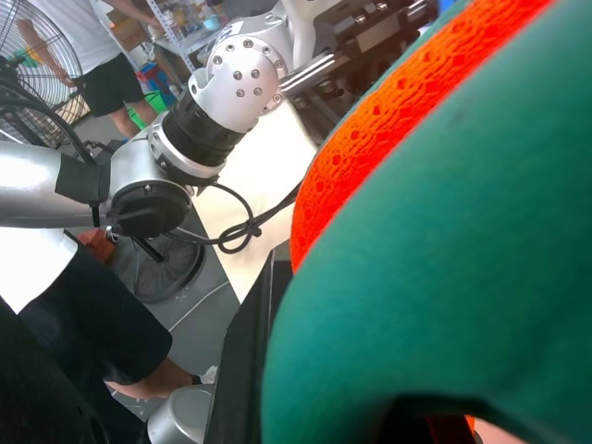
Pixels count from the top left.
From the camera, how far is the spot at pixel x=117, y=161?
The spot at pixel x=117, y=161 sits about 28.9 centimeters away.
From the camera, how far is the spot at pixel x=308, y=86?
The spot at pixel x=308, y=86 sits about 15.6 centimeters away.
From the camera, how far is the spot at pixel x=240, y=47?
The spot at pixel x=240, y=47 sits about 22.9 centimeters away.
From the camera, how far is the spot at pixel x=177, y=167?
The spot at pixel x=177, y=167 sits about 27.9 centimeters away.
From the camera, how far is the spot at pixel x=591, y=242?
The spot at pixel x=591, y=242 sits about 4.4 centimeters away.
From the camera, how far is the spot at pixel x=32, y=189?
The spot at pixel x=32, y=189 sits about 27.6 centimeters away.
